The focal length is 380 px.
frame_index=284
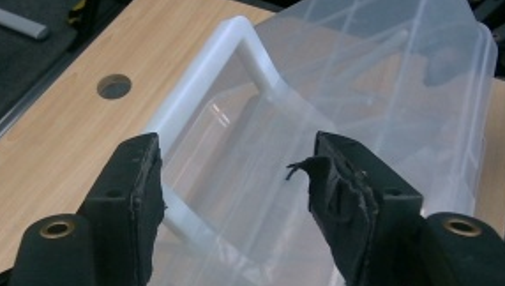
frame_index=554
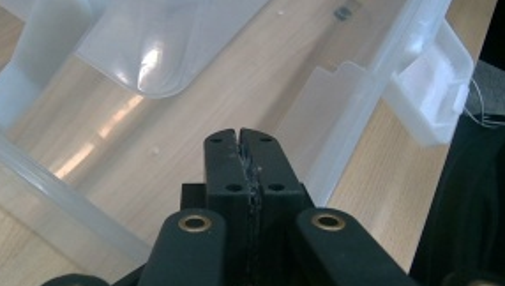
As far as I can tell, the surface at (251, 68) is 272 mm from the camera.
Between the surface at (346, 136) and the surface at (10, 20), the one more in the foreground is the surface at (346, 136).
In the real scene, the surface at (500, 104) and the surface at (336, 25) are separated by 1339 mm, point to point.
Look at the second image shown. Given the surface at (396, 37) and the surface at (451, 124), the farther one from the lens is the surface at (451, 124).
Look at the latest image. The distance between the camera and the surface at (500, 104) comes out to 1416 mm.
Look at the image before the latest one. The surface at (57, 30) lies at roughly 1555 mm from the camera.
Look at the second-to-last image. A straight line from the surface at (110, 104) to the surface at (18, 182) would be 156 mm long.
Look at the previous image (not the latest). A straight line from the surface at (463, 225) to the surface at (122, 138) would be 456 mm long.
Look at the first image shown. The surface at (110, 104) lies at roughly 515 mm from the camera.
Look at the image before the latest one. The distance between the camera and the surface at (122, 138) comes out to 483 mm.
